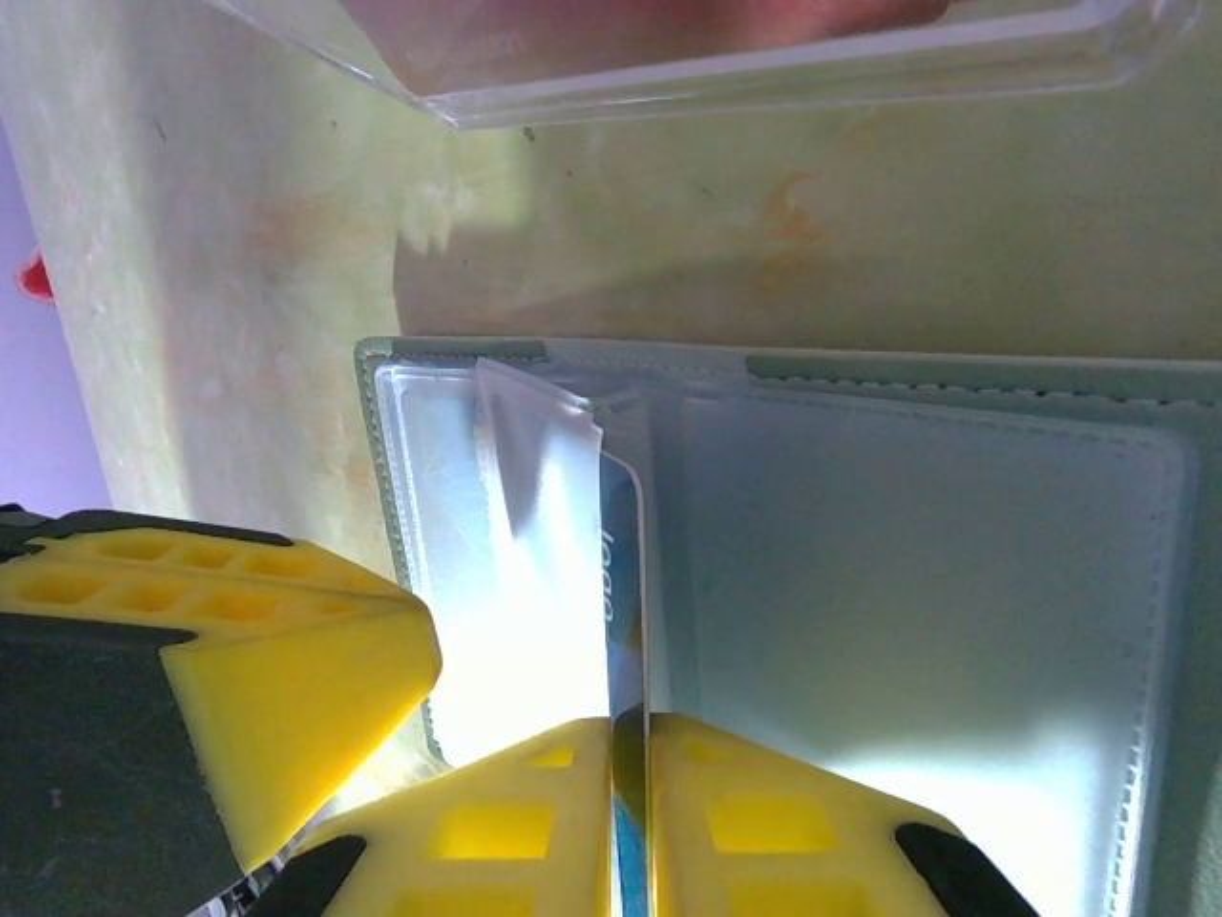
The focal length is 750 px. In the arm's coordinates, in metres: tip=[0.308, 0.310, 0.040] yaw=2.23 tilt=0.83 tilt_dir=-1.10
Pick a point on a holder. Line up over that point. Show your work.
Holder: at (955, 574)
Where the gripper would land: (748, 675)
Gap right in the image ~ 0.027 m
Gap up in the image ~ 0.026 m
Image right, in the arm's axes = (cos(yaw), sin(yaw)) = (cos(2.23), sin(2.23)) = (-0.612, 0.790)
Image up, in the arm's axes = (-sin(yaw), cos(yaw)) = (-0.790, -0.612)
Move = gap right * image right + gap up * image up = 0.027 * (-0.612, 0.790) + 0.026 * (-0.790, -0.612) = (-0.037, 0.005) m
Target = tip + move = (0.308, 0.310) + (-0.037, 0.005) = (0.271, 0.315) m
Length of the move = sqrt((-0.037)**2 + 0.005**2) = 0.037 m
Lined up already (within 0.02 m)? 0.037 >= 0.02, so no
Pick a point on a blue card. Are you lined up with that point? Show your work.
Blue card: at (623, 564)
Where the gripper would land: (748, 675)
Gap right in the image ~ -0.005 m
Gap up in the image ~ 0.023 m
Image right, in the arm's axes = (cos(yaw), sin(yaw)) = (cos(2.23), sin(2.23)) = (-0.612, 0.790)
Image up, in the arm's axes = (-sin(yaw), cos(yaw)) = (-0.790, -0.612)
Move = gap right * image right + gap up * image up = -0.005 * (-0.612, 0.790) + 0.023 * (-0.790, -0.612) = (-0.015, -0.018) m
Target = tip + move = (0.308, 0.310) + (-0.015, -0.018) = (0.293, 0.292) m
Length of the move = sqrt((-0.015)**2 + (-0.018)**2) = 0.023 m
Lined up (within 0.02 m)? 0.023 >= 0.02, so no
